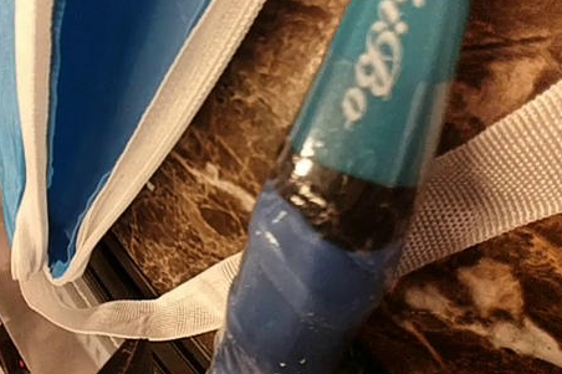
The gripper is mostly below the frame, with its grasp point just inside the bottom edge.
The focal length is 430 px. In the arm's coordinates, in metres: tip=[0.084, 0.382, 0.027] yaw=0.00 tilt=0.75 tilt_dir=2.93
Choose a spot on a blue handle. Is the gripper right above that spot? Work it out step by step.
Blue handle: pixel (315, 305)
Where the gripper would land: (242, 359)
Gap right in the image ≈ 0.025 m
Gap up in the image ≈ 0.038 m
Image right, in the arm's axes = (cos(yaw), sin(yaw)) = (cos(0.00), sin(0.00)) = (1.000, 0.000)
Image up, in the arm's axes = (-sin(yaw), cos(yaw)) = (0.000, 1.000)
Move = gap right × image right + gap up × image up = 0.025 × (1.000, 0.000) + 0.038 × (0.000, 1.000) = (0.025, 0.038) m
New position = tip + move = (0.084, 0.382) + (0.025, 0.038) = (0.109, 0.420) m
Distance to move = √(0.025² + 0.038²) = 0.045 m
Lined up (within 0.02 m)? 0.045 ≥ 0.02, so no
